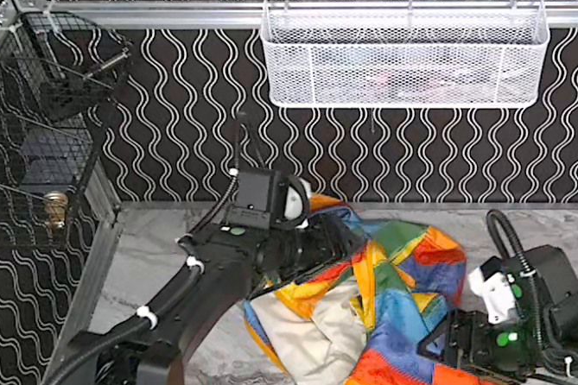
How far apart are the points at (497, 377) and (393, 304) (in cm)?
24.5
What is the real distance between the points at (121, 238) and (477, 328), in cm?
74.7
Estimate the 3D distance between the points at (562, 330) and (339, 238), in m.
0.330
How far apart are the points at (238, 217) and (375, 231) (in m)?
0.365
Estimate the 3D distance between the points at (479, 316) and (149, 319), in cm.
36.0
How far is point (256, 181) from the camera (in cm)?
75.3
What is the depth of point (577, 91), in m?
1.080
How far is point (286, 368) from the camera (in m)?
0.989
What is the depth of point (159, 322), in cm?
55.0
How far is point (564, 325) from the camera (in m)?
0.639
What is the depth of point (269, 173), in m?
0.756
